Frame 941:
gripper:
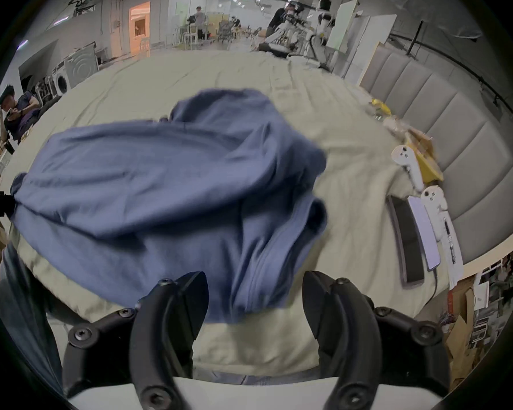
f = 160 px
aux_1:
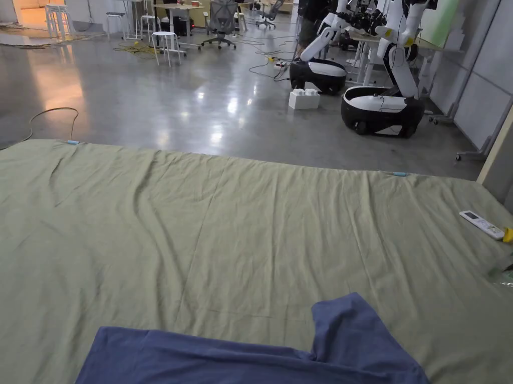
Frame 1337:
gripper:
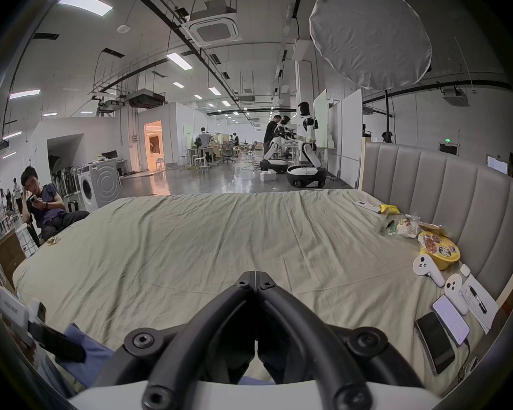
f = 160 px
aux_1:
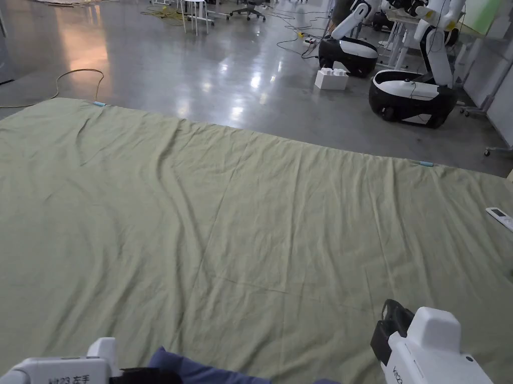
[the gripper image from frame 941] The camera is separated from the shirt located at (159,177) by 21.7 cm.
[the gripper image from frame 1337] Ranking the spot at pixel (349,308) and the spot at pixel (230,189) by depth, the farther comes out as the spot at pixel (230,189).
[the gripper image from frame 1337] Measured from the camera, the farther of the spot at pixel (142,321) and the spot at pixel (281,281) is the spot at pixel (281,281).
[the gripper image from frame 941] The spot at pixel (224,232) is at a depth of 19.9 cm.
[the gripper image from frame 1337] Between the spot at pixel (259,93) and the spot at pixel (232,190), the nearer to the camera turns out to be the spot at pixel (232,190).
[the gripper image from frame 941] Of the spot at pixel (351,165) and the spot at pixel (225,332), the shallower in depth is the spot at pixel (225,332).
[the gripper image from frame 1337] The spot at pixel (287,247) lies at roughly 49.0 cm from the camera.
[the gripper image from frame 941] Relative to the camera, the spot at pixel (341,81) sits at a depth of 64.8 cm.
